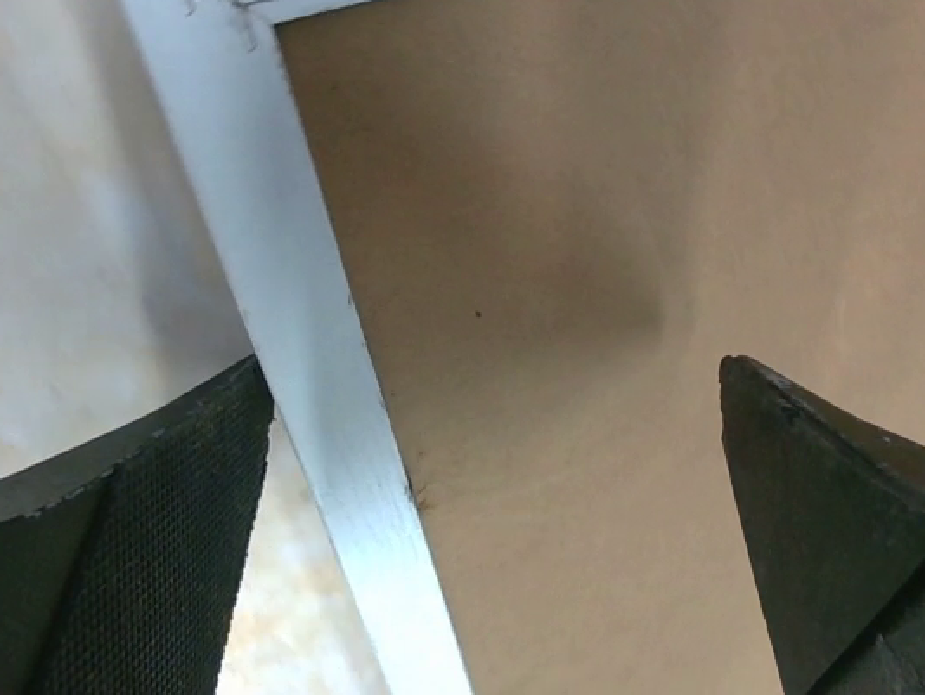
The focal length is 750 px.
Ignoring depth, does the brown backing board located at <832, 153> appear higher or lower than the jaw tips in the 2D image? In the 2D image, the brown backing board located at <832, 153> appears higher than the jaw tips.
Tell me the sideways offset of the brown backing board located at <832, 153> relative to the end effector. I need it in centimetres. Something like 7.8 centimetres to the right.
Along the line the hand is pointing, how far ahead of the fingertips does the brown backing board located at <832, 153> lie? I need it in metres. 0.054 metres more.
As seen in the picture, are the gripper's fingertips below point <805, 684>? No.
